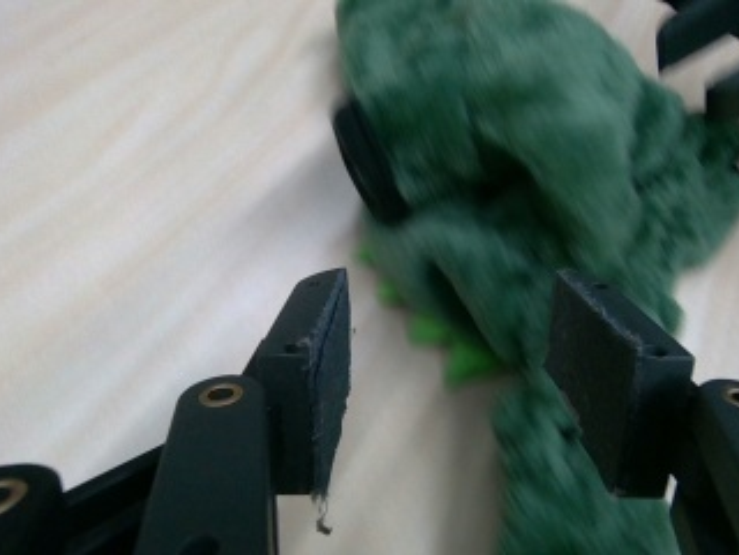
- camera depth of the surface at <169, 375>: 17.5 centimetres
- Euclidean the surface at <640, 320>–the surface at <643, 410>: 1.5 centimetres
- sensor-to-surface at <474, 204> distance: 16.4 centimetres
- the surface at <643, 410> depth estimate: 7.0 centimetres
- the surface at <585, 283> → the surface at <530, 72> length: 8.2 centimetres
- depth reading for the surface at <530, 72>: 14.5 centimetres
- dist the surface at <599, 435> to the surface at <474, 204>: 9.9 centimetres
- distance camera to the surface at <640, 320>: 7.7 centimetres
